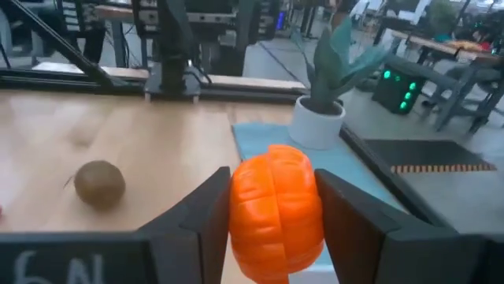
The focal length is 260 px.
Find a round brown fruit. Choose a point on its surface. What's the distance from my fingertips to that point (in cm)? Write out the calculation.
Where the fingertips would meet: at (275, 184), depth ~ 10.9 cm
Round brown fruit: at (98, 180), depth ~ 29.5 cm
Forward = object depth - fingertip depth = 29.5 - 10.9 = 18.6 cm
Right of the fingertips ~ -18.7 cm
Down from the fingertips ~ 2.8 cm
Distance = sqrt(forward**2 + right**2 + down**2) = sqrt(18.6**2 + (-18.7)**2 + 2.8**2) = 26.5 cm
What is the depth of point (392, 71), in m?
3.156
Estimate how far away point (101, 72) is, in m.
0.555
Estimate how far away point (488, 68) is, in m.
2.593
